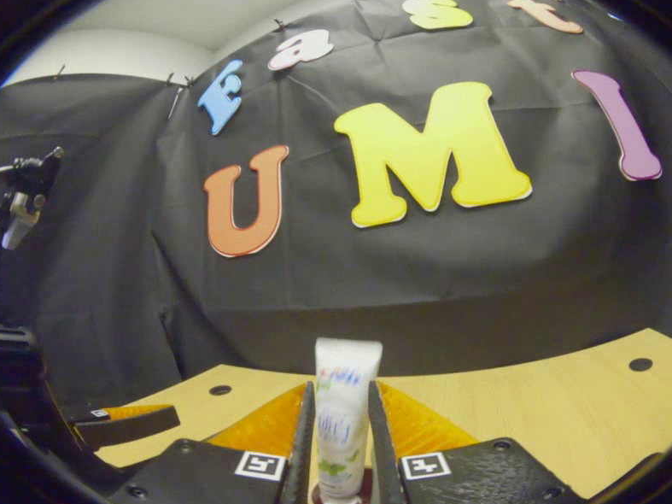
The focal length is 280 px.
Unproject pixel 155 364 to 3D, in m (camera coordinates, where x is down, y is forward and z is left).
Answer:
(0.463, 0.778, 0.683)

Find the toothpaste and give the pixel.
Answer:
(345, 415)

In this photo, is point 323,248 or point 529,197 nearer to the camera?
point 529,197

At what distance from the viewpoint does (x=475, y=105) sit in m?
0.438

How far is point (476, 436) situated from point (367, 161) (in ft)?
1.933

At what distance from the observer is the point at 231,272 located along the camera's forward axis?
685 mm

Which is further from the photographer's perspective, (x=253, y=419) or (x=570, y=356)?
(x=570, y=356)

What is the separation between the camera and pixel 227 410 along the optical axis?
0.414m

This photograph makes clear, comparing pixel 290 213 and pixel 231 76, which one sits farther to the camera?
pixel 231 76

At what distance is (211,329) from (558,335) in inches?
34.13

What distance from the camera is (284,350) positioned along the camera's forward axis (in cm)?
59.4

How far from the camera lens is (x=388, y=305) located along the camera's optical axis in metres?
0.496

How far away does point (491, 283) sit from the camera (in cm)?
42.1

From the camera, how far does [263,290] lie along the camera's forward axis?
2.045 feet

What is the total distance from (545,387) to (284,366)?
561 millimetres

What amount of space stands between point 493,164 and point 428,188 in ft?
0.466

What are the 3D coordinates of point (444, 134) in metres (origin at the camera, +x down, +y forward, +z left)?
(-0.270, 0.473, -0.214)

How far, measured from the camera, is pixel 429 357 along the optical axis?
1.544 feet
